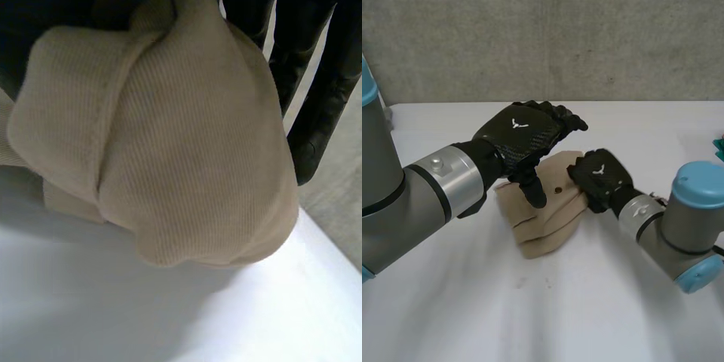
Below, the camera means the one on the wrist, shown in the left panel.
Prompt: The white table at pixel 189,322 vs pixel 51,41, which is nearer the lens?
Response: It looks like pixel 51,41 is nearer.

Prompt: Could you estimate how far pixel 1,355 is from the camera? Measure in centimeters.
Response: 10.2 centimeters or so.

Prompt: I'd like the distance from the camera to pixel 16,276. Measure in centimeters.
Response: Estimated at 12.5 centimeters.

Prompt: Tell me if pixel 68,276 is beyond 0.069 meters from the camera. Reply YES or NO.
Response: YES

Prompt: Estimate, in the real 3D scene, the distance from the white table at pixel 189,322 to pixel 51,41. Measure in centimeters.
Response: Estimated: 14.6 centimeters.

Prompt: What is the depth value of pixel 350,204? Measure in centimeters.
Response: Looks like 53.0 centimeters.

